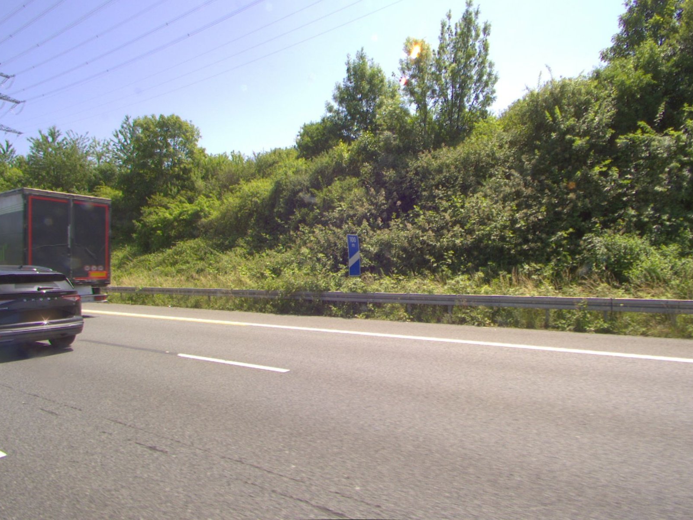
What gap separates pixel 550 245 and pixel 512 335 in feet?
18.5

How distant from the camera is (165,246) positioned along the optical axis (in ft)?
93.8

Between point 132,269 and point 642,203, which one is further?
point 132,269

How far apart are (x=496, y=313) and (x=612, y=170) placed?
6.57 meters

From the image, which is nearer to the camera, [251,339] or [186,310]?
[251,339]

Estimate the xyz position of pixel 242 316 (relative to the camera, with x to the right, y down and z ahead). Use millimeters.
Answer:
(-3516, 1827, 14342)

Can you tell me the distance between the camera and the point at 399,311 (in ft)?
42.7

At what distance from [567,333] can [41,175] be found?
4699 centimetres

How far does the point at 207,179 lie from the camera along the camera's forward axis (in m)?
35.7

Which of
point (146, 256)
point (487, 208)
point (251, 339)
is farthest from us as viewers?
point (146, 256)

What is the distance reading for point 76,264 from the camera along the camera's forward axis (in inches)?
534

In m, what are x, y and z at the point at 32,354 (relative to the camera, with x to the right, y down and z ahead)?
(-5.73, 1.65, 7.79)

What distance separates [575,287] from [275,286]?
33.6 ft

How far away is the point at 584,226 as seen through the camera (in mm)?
14525

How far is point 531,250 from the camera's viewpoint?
1419 cm

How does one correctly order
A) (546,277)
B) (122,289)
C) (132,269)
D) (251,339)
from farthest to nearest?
(132,269) > (122,289) > (546,277) > (251,339)

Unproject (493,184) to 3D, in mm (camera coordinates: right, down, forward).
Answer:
(5944, -2930, 17209)

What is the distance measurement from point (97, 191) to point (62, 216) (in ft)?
101

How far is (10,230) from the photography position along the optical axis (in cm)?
1330

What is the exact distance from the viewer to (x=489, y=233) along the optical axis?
47.1 ft

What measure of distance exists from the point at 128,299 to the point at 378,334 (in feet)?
52.0

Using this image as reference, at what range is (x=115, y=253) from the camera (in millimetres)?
14596

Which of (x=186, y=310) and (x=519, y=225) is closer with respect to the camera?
(x=519, y=225)
